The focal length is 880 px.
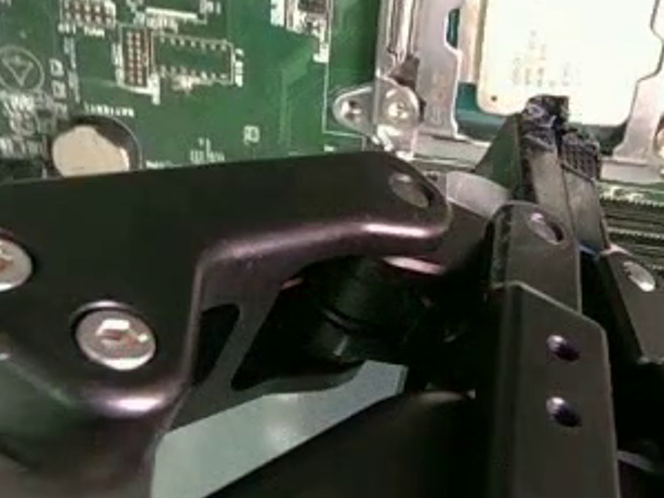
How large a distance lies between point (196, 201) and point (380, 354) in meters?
0.033

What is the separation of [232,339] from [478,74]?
130mm

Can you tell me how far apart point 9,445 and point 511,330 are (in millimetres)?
47

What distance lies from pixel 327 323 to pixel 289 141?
0.132m

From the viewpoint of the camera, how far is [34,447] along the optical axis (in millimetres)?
73

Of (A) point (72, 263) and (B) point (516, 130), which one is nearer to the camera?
(A) point (72, 263)

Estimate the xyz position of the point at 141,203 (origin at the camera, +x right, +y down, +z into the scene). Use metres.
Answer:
(-0.018, -0.005, 0.090)

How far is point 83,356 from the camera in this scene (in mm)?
72

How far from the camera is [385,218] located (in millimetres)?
104

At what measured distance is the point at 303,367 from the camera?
0.358ft

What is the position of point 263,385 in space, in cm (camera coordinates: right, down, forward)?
(-0.8, 1.6, 10.7)

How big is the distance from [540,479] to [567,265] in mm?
46

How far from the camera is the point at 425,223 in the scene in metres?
0.107

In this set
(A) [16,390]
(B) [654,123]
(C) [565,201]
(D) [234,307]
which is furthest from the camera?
(B) [654,123]

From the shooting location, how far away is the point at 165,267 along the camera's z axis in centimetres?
8.4

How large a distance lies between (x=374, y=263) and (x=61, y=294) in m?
0.040

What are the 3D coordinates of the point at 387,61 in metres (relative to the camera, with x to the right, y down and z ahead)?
(0.014, -0.045, 0.212)

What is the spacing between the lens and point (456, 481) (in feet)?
0.259

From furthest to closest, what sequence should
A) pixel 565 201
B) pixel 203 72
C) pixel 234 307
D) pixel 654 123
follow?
1. pixel 203 72
2. pixel 654 123
3. pixel 565 201
4. pixel 234 307

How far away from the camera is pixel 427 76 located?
0.692 feet

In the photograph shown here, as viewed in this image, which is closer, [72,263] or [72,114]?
[72,263]

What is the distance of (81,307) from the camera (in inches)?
3.01

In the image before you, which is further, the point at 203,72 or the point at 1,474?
the point at 203,72
